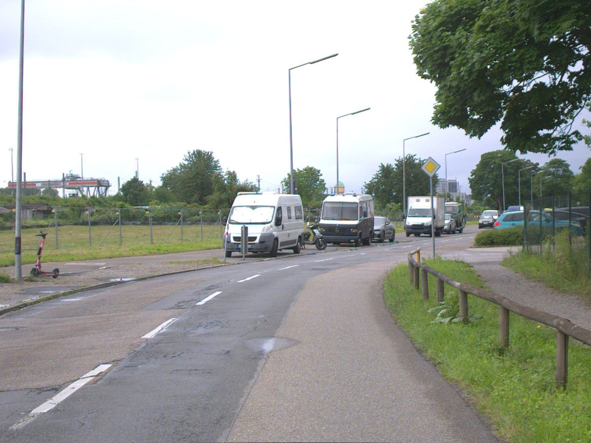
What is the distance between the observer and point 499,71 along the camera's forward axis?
23347 millimetres

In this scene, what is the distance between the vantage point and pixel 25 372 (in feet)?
41.7

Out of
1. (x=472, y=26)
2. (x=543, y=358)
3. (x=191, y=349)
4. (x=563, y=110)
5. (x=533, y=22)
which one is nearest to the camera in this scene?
(x=543, y=358)

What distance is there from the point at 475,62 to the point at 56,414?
15.4 m

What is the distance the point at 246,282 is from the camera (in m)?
27.8

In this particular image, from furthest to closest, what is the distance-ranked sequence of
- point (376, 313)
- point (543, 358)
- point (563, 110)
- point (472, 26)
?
point (563, 110) > point (472, 26) > point (376, 313) > point (543, 358)

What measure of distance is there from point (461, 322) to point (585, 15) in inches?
288

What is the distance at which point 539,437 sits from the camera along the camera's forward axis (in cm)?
799

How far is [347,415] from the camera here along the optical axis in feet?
30.2

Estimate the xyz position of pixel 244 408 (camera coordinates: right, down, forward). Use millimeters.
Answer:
(-383, 1403, 9578)

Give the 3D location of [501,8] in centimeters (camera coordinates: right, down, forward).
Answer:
(389, -400, 2395)

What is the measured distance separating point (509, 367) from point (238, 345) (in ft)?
14.0

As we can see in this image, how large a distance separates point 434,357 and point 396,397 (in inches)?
128

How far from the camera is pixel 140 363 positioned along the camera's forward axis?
12985 mm

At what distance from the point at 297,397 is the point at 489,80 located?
15.0 metres

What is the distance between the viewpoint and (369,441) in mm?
8184

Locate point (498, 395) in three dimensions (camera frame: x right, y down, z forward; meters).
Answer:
(1.59, 1.36, 9.95)

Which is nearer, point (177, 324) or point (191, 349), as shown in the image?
point (191, 349)

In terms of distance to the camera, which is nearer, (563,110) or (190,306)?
(190,306)

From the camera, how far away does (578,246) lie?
2626 centimetres

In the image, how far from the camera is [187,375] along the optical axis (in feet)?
38.7

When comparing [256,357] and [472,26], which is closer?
[256,357]

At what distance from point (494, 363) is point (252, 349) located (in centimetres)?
343
